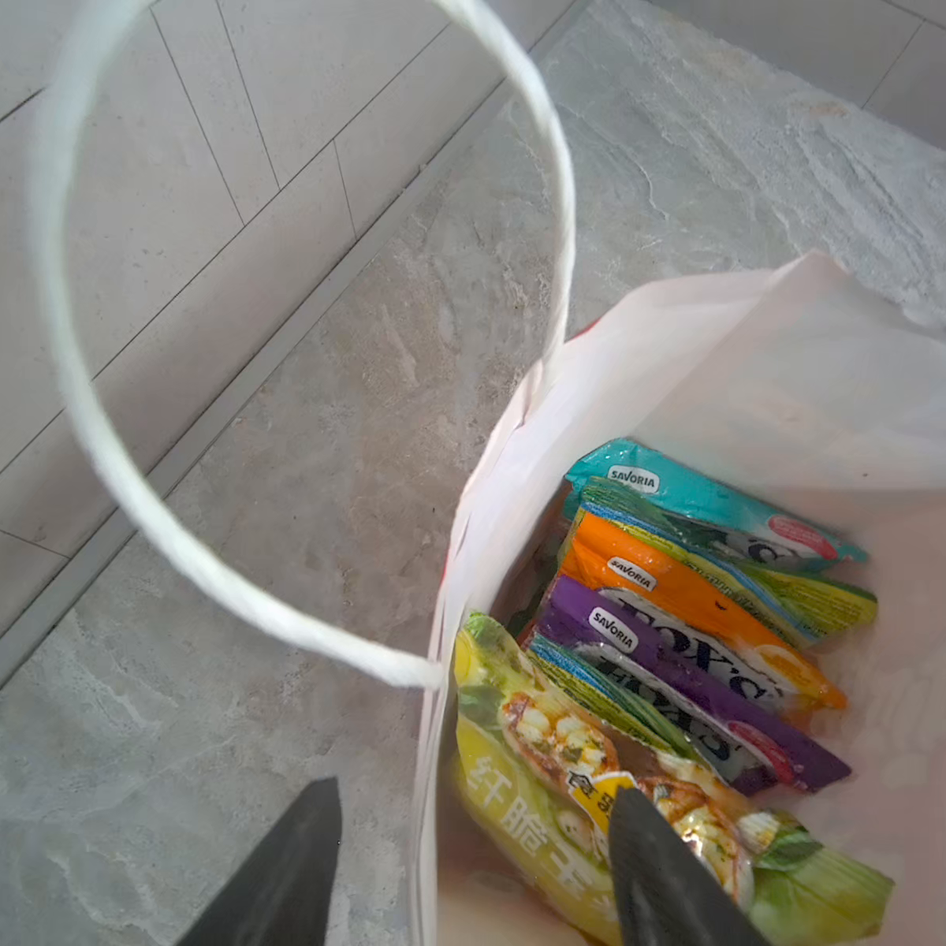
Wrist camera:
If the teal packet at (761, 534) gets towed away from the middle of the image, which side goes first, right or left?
right
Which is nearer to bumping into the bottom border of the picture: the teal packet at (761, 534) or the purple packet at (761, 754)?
the purple packet
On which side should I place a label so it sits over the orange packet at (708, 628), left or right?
right
